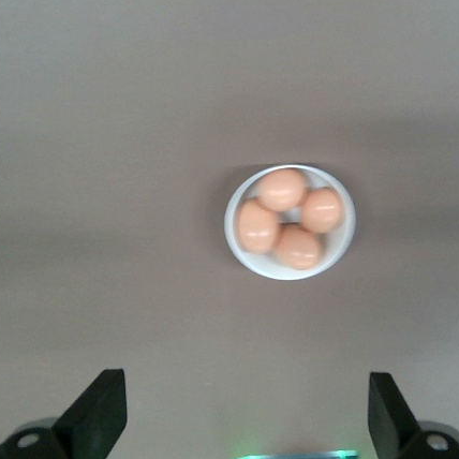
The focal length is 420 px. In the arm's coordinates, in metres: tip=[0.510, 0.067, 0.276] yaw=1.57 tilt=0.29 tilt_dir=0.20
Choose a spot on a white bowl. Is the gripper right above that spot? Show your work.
White bowl: at (265, 265)
Spot straight below the gripper: (247, 191)
Gap right in the image ≈ 0.014 m
Gap up in the image ≈ -0.074 m
Image right, in the arm's axes = (cos(yaw), sin(yaw)) = (cos(1.57), sin(1.57)) = (0.001, 1.000)
Image up, in the arm's axes = (-sin(yaw), cos(yaw)) = (-1.000, 0.001)
Move = gap right · image right + gap up · image up = 0.014 · (0.001, 1.000) + (-0.074) · (-1.000, 0.001) = (0.074, 0.014) m
New position = tip + move = (0.510, 0.067) + (0.074, 0.014) = (0.584, 0.081) m
Length of the move = √(0.074² + 0.014²) = 0.075 m
Lined up (within 0.02 m)? 0.075 ≥ 0.02, so no
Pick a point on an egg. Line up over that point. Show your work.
Egg: at (257, 225)
Spot straight below the gripper: (247, 191)
Gap right in the image ≈ 0.008 m
Gap up in the image ≈ -0.028 m
Image right, in the arm's axes = (cos(yaw), sin(yaw)) = (cos(1.57), sin(1.57)) = (0.001, 1.000)
Image up, in the arm's axes = (-sin(yaw), cos(yaw)) = (-1.000, 0.001)
Move = gap right · image right + gap up · image up = 0.008 · (0.001, 1.000) + (-0.028) · (-1.000, 0.001) = (0.028, 0.008) m
New position = tip + move = (0.510, 0.067) + (0.028, 0.008) = (0.538, 0.075) m
Length of the move = √(0.028² + 0.008²) = 0.029 m
Already lined up (within 0.02 m)? 0.029 ≥ 0.02, so no
